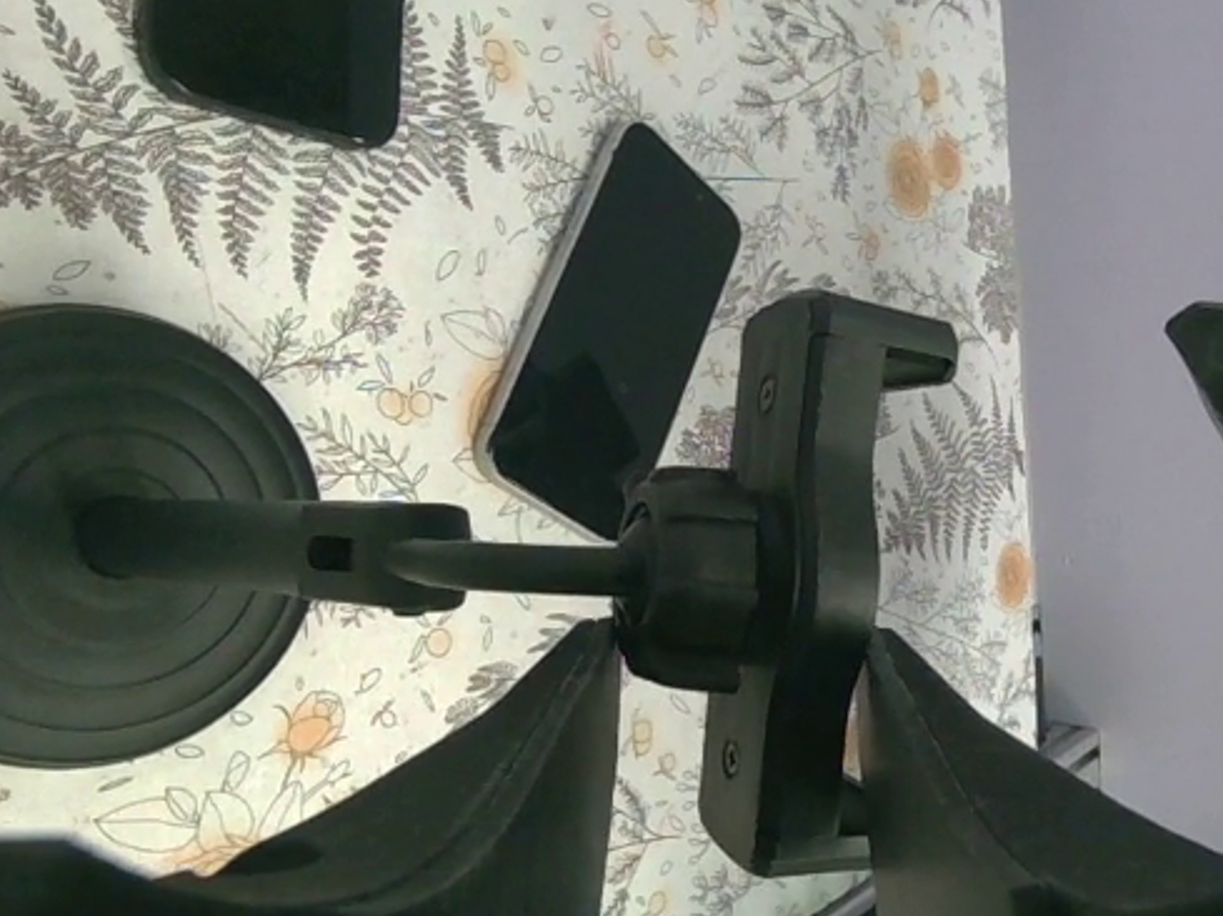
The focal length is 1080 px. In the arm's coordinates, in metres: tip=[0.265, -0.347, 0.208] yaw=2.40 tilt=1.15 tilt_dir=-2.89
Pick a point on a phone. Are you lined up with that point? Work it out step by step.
Phone: at (578, 414)
Going straight down, the gripper lands at: (742, 649)
Gap right in the picture ≈ 0.137 m (as if seen from straight overhead; perspective puts the point's pixel left of the landing spot)
Gap up in the picture ≈ 0.053 m
Picture right, in the arm's axes = (cos(yaw), sin(yaw)) = (cos(2.40), sin(2.40)) = (-0.737, 0.675)
Picture up, in the arm's axes = (-sin(yaw), cos(yaw)) = (-0.675, -0.737)
Move = gap right · picture right + gap up · picture up = 0.137 · (-0.737, 0.675) + 0.053 · (-0.675, -0.737) = (-0.137, 0.053) m
New position = tip + move = (0.265, -0.347) + (-0.137, 0.053) = (0.128, -0.294) m
Distance to move = √((-0.137)² + 0.053²) = 0.147 m
Lined up (within 0.02 m)? 0.147 ≥ 0.02, so no
